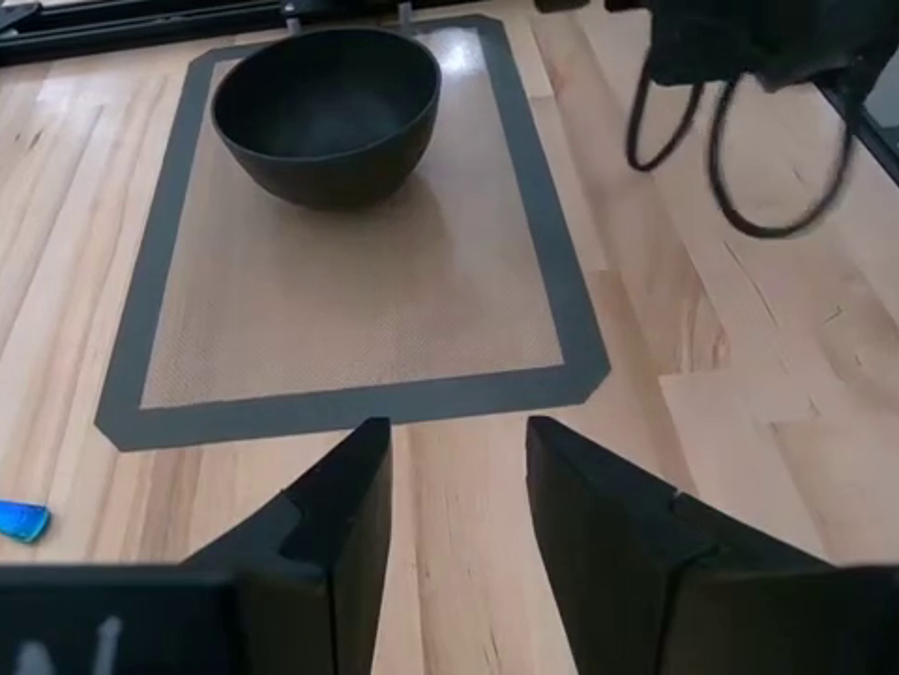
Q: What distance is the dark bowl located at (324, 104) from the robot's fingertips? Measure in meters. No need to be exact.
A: 0.40 m.
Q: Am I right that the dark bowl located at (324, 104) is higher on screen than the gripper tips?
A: Yes.
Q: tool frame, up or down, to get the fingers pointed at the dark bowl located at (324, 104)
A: Up.
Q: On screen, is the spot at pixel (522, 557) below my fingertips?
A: Yes.
